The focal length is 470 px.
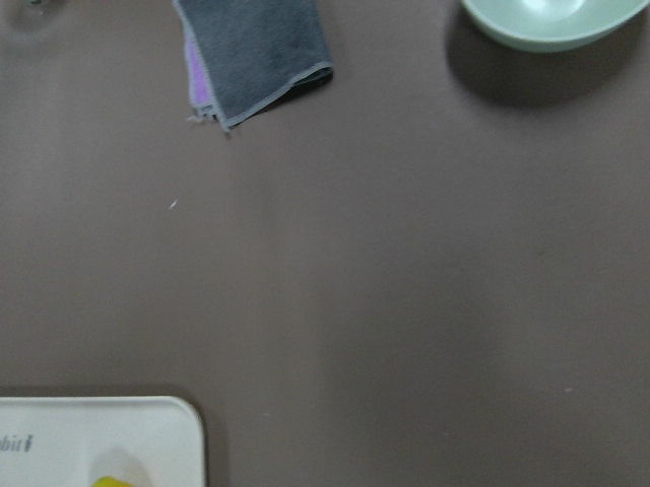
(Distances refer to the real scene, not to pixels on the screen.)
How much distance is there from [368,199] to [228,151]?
131 mm

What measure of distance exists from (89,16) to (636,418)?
0.567 metres

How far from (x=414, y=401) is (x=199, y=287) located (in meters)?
0.198

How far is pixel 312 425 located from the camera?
0.363m

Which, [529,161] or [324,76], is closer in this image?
[529,161]

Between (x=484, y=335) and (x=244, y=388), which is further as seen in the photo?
(x=244, y=388)

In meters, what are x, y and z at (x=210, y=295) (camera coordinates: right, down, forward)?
(-0.098, 0.046, 0.397)

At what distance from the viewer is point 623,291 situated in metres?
0.306

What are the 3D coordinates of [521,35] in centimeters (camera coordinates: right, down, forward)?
(12.9, -13.7, 31.0)

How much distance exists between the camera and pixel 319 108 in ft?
1.245

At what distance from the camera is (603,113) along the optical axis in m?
0.316

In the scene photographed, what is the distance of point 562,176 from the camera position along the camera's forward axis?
1.055 feet

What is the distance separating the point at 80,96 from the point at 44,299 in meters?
0.199

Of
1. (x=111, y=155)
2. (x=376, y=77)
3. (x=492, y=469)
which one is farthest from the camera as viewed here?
(x=111, y=155)

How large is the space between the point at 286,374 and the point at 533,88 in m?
0.281

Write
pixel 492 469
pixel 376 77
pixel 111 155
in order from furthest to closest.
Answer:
pixel 111 155 → pixel 376 77 → pixel 492 469

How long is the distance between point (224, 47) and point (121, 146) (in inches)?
5.23

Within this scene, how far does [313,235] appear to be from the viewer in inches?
14.72

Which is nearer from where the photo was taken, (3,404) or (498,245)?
(498,245)

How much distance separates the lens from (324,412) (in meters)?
0.361

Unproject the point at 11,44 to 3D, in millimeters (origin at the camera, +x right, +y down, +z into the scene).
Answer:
(-328, -207, 487)

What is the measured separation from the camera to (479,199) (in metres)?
0.336

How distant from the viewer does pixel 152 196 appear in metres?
0.421
